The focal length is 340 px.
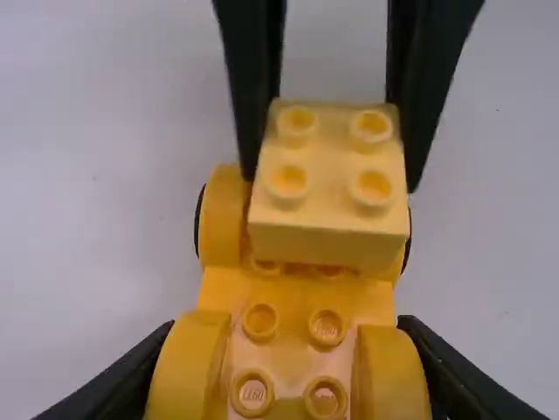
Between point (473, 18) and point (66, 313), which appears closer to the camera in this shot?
point (473, 18)

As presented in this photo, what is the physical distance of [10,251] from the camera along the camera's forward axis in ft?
0.395

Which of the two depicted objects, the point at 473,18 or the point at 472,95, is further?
the point at 472,95

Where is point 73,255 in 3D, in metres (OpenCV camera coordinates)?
(-0.076, 0.015, 0.120)

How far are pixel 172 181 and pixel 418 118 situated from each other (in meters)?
0.099

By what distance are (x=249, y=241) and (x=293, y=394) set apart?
0.133ft

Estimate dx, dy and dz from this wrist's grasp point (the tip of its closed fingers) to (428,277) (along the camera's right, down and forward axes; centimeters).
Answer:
(4.7, -1.3, 2.0)

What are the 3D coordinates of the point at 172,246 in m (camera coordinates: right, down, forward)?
(-0.041, 0.012, 0.122)

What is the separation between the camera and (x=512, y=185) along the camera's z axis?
0.136m

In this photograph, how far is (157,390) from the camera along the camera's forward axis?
0.223 feet

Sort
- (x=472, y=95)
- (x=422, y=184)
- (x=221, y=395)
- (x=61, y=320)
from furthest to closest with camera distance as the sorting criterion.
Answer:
(x=472, y=95) > (x=422, y=184) > (x=61, y=320) > (x=221, y=395)

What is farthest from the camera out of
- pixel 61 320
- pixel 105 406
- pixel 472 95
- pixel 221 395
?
pixel 472 95

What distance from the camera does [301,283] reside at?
92 mm

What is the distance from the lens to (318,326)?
0.086 metres

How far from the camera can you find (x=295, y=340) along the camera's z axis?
8.6 cm

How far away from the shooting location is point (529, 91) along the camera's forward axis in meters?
0.169

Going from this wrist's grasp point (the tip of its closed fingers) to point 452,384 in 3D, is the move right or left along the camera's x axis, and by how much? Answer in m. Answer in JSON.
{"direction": "right", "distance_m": 0.030}

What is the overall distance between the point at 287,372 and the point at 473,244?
0.082 m

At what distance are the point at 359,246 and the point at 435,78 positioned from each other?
0.126 feet

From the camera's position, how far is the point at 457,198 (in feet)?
0.436

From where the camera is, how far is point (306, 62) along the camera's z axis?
0.183 m

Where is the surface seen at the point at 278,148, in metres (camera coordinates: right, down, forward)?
(-0.002, -0.015, 0.079)

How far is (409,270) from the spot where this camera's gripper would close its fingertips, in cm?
4.9

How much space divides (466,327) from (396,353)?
4.6cm

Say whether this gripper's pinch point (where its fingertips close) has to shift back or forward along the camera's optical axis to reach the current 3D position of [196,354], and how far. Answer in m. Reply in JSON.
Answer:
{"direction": "back", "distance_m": 0.022}

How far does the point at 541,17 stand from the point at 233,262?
244 millimetres
